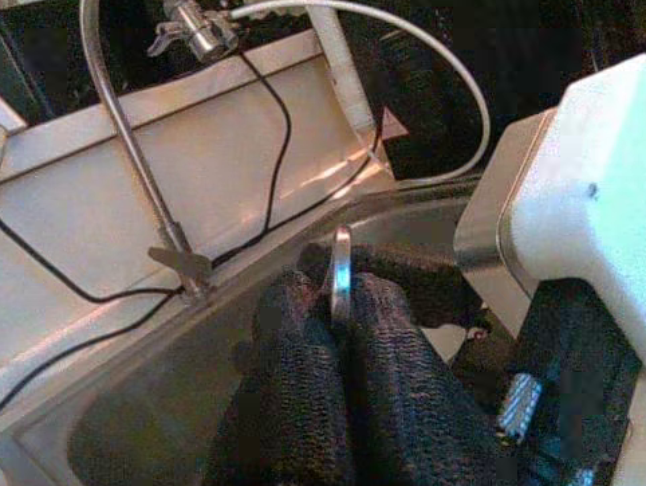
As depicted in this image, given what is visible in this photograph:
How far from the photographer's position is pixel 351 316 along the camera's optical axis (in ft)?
0.27

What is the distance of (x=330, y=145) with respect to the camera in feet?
2.77

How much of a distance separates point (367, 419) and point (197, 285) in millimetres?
553

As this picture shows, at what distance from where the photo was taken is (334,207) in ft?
2.46

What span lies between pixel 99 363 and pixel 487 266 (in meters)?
0.51

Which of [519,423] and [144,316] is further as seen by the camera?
[144,316]

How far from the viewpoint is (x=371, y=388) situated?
6.7 cm

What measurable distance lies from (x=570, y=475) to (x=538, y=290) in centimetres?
3.0

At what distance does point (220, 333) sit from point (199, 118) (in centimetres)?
28.0

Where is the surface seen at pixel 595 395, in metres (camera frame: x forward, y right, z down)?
(0.088, 0.044, 0.025)

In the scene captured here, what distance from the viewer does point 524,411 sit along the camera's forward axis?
0.08m

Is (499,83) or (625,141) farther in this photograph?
(499,83)

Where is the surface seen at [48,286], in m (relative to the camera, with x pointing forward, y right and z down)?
(0.539, -0.286, 0.046)

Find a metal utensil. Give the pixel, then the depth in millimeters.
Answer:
[338,278], 84 millimeters

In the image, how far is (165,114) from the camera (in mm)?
626

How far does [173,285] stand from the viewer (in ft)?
2.03

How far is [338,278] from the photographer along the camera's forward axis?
84 millimetres

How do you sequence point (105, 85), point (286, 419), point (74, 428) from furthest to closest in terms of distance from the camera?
point (105, 85), point (74, 428), point (286, 419)
